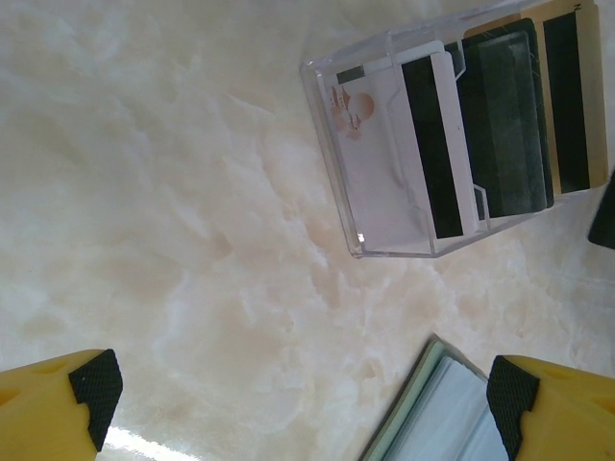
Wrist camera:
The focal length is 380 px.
Please identify which of the spot at pixel (99,385) and the spot at pixel (423,174) is nearest the camera.
The spot at pixel (99,385).
How far away does the spot at pixel (256,229) sit from the point where this was shot? No need to be exact.
19 centimetres.
Farther one, the spot at pixel (106,251) or the spot at pixel (546,78)?
The spot at pixel (546,78).
Give me the depth of the spot at pixel (502,263). No need to be exact.
27 centimetres.
